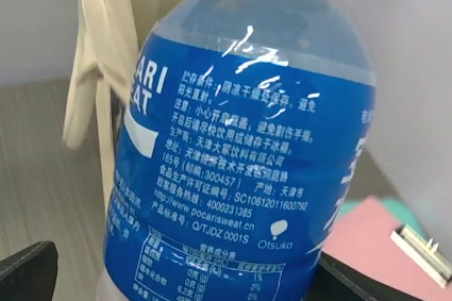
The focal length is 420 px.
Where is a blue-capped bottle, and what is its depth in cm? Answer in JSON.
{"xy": [249, 114], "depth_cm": 8.7}
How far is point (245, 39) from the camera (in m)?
0.089
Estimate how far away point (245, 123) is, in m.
0.088
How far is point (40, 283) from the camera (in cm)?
13.2
